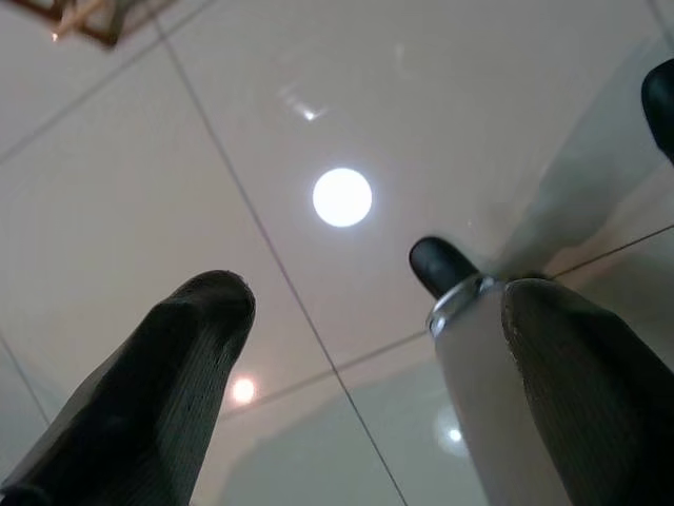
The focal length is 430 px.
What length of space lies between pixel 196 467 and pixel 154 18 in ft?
2.47

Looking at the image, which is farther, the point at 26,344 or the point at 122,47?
the point at 26,344

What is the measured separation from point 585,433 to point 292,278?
63.1 centimetres

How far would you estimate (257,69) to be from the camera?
646mm

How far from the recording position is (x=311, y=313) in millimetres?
691

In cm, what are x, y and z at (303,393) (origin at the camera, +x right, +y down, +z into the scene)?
(-6.4, 23.7, 72.1)

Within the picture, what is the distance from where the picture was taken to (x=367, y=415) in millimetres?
693

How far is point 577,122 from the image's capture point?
57.8cm

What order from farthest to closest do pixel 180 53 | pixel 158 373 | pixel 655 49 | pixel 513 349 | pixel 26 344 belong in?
pixel 26 344, pixel 180 53, pixel 655 49, pixel 513 349, pixel 158 373

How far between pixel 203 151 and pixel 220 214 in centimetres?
10.4

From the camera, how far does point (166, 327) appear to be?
2.80 inches

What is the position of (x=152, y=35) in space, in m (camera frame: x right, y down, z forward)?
(-0.298, -0.340, 0.669)

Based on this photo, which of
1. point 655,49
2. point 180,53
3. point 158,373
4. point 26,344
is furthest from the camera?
point 26,344

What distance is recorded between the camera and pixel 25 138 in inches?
30.70

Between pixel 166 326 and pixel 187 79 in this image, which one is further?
pixel 187 79

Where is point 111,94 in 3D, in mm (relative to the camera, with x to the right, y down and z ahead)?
(-383, -262, 708)

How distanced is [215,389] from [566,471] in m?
0.07

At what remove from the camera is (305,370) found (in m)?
0.71

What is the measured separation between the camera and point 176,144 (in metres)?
0.70

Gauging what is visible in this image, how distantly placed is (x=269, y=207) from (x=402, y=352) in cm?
30.5

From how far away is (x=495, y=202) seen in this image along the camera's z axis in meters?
0.61

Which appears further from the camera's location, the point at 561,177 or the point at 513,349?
the point at 561,177

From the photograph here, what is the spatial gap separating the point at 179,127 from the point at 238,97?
113mm
